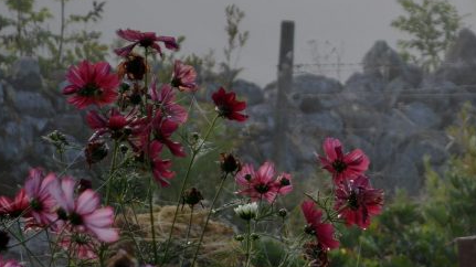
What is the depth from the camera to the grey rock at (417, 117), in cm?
1949.5
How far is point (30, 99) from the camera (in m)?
14.583
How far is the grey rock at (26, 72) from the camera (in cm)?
1485.7
